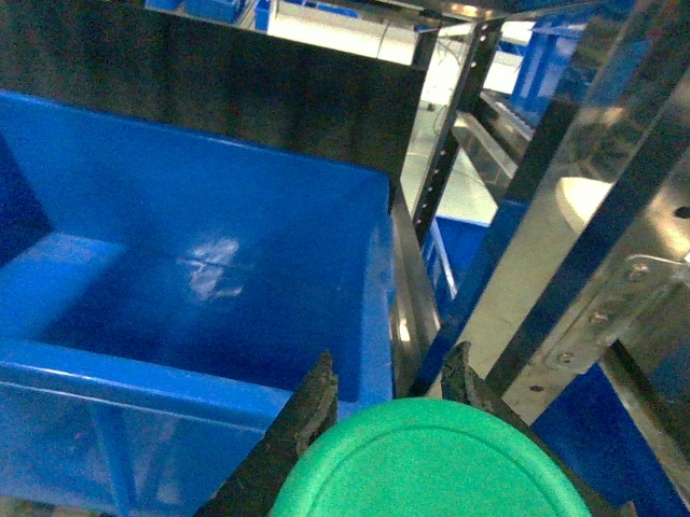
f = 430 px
Comparing the point at column 603, row 253 and the large blue bin at column 162, row 382, the more distant object is the point at column 603, row 253.
In this image, the depth of the round green button cap at column 431, row 463 is roughly 6.3 centimeters.
The estimated depth of the point at column 74, row 250 from the camera is 52.5 centimeters.
Relative to the camera, the point at column 286, row 54 sits at a depth of 44.2 centimeters.
